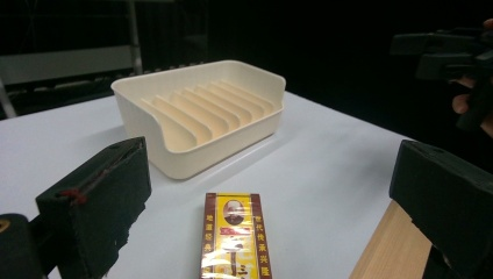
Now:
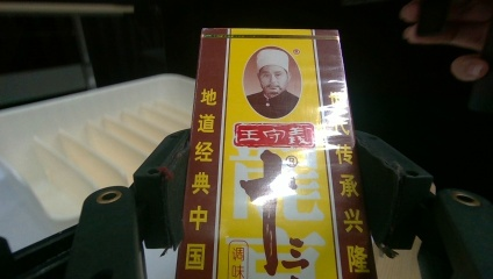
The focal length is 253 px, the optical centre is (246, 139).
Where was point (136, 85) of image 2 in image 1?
[208, 66]
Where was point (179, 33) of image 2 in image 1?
[223, 21]
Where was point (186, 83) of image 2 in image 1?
[243, 68]
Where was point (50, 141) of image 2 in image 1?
[150, 102]
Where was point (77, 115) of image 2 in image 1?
[167, 85]
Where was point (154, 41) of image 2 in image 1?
[195, 27]
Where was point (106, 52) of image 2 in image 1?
[150, 36]
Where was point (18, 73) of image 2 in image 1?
[78, 50]
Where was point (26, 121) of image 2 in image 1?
[138, 86]
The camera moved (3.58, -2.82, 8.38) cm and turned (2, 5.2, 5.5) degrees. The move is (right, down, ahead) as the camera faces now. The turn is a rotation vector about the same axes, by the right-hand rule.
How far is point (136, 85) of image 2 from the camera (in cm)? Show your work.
In image 1: (208, 66)
Lens distortion: small
Corrected for the turn = (208, 66) rotated by (-2, -5.2, -5.5) degrees = (178, 79)
Parallax in x = 178 - 136 = 42 px
Pixels from centre = 178 - 246 = -68 px
Depth = (focal length * move right - pixels from centre * move ahead) / parallax = (253 * 3.58 - (-68) * 8.38) / 42 = (905.74 - (-569.84)) / 42 = 1475.58 / 42 = 35.1 cm
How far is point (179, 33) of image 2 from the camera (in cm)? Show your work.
In image 1: (223, 21)
Lens distortion: small
Corrected for the turn = (223, 21) rotated by (-2, -5.2, -5.5) degrees = (189, 34)
Parallax in x = 189 - 179 = 10 px
Pixels from centre = 189 - 246 = -57 px
Depth = (focal length * move right - pixels from centre * move ahead) / parallax = (253 * 3.58 - (-57) * 8.38) / 10 = (905.74 - (-477.66)) / 10 = 1383.4 / 10 = 138.3 cm
